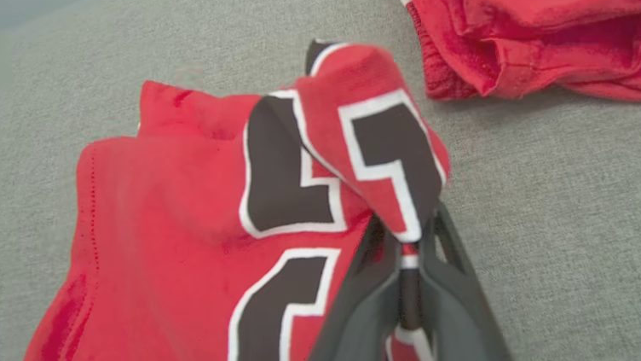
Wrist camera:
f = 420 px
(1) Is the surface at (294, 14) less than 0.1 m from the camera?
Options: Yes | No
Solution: No
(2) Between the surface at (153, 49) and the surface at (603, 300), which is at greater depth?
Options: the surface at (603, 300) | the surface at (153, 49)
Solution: the surface at (153, 49)
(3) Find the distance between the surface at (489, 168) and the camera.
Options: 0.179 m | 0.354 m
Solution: 0.179 m
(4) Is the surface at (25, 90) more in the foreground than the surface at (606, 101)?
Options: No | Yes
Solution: No
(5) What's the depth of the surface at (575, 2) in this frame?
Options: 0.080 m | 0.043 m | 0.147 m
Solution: 0.147 m
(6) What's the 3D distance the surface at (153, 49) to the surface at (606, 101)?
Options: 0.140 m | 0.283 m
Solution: 0.283 m
